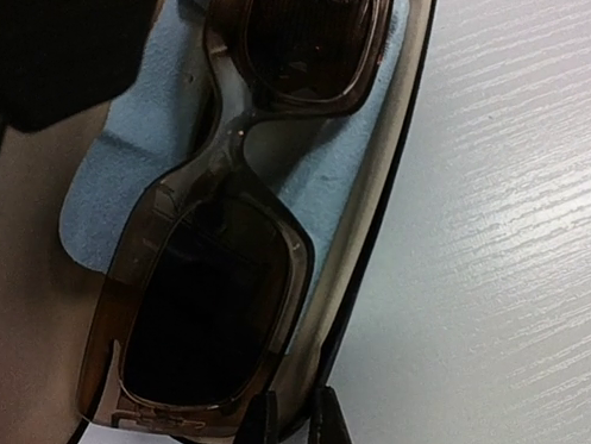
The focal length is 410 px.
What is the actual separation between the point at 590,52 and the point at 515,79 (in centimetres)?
2.9

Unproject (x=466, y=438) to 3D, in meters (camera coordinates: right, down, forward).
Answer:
(0.044, 0.056, 0.088)

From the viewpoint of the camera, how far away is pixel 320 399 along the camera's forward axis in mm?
88

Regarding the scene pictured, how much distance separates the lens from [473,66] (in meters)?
0.108

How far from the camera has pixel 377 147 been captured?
106 millimetres

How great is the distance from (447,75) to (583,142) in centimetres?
4.5

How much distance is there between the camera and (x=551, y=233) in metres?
0.092

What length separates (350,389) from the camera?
0.334 feet

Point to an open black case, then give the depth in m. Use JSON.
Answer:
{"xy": [358, 245], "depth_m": 0.106}

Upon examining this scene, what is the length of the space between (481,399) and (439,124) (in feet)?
0.247

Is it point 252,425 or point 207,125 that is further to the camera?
point 207,125

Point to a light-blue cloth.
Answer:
(107, 186)

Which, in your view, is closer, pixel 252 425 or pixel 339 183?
pixel 252 425

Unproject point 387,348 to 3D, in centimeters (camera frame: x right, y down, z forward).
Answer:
(2.4, 3.3, 10.1)

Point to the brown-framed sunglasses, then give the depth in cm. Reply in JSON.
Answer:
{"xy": [232, 222], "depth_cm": 9.9}

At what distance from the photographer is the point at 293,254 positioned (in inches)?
3.88

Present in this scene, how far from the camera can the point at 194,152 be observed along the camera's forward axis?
0.331 ft

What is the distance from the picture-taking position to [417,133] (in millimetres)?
110
